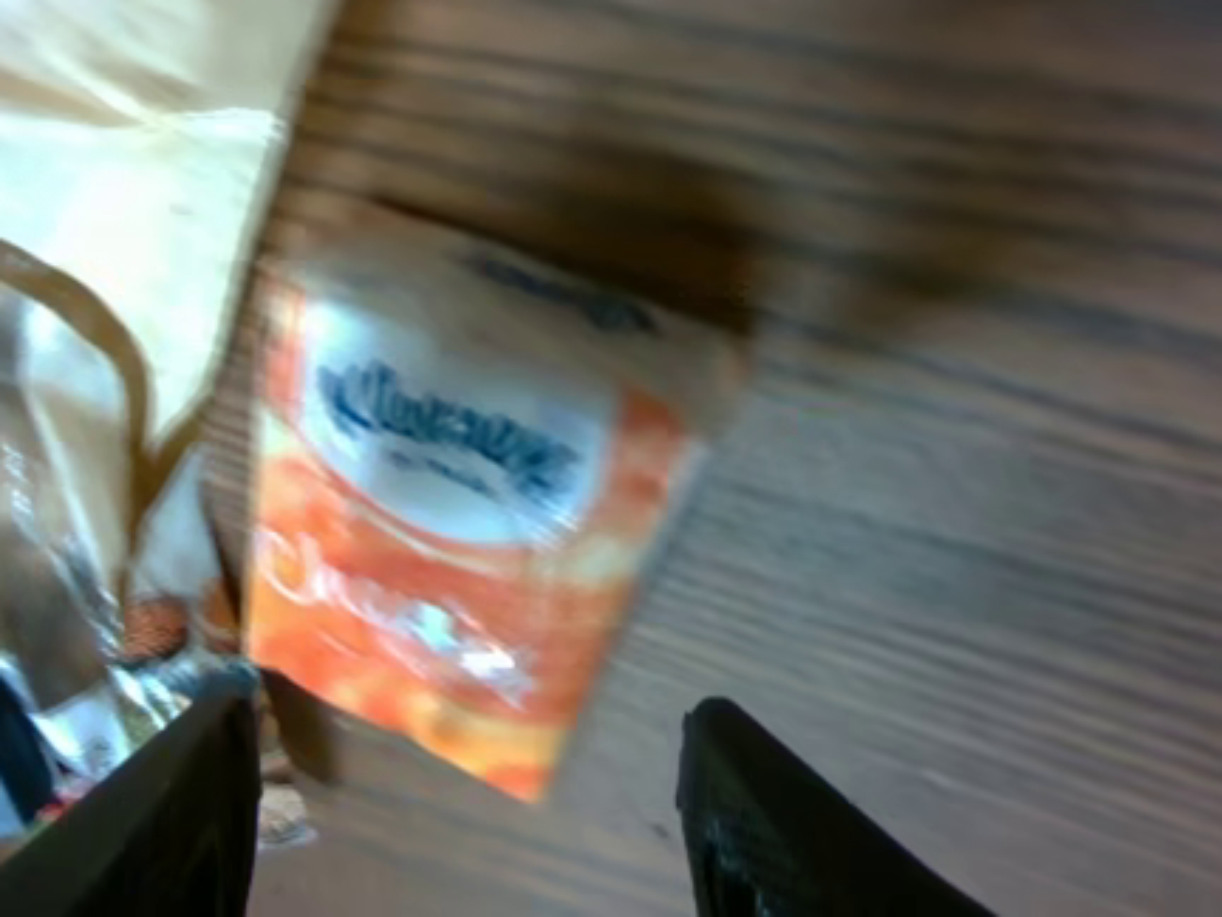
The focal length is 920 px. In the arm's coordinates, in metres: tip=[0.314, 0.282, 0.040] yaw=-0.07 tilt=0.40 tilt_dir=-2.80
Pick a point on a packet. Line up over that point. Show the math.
Packet: at (496, 403)
Spot straight below the gripper: (536, 609)
Error right in the image ≈ -0.005 m
Error up in the image ≈ 0.028 m
Image right, in the arm's axes = (cos(yaw), sin(yaw)) = (cos(-0.07), sin(-0.07)) = (0.998, -0.070)
Image up, in the arm's axes = (-sin(yaw), cos(yaw)) = (0.070, 0.998)
Move = error right × image right + error up × image up = -0.005 × (0.998, -0.070) + 0.028 × (0.070, 0.998) = (-0.003, 0.028) m
Goal = tip + move = (0.314, 0.282) + (-0.003, 0.028) = (0.311, 0.310) m
Length of the move = √((-0.003)² + 0.028²) = 0.028 m
Lined up already (within 0.02 m)? 0.028 ≥ 0.02, so no
